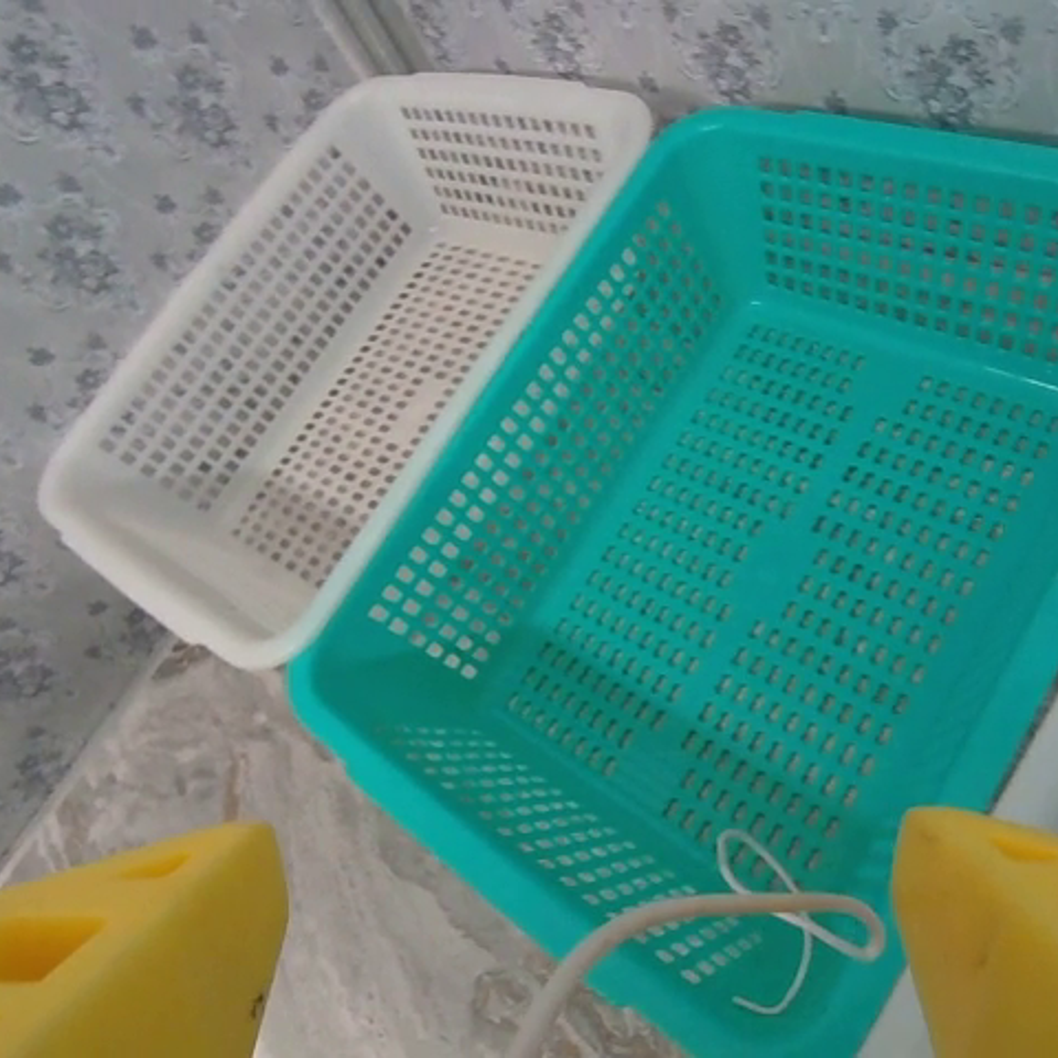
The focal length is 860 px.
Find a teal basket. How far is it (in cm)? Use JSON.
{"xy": [759, 545], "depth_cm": 42.4}
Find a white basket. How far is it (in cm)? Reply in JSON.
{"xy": [230, 479], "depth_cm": 57.5}
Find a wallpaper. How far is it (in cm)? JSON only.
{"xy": [69, 144], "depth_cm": 46.3}
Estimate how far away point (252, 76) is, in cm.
52.7
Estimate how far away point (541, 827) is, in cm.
34.2
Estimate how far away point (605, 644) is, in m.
0.433
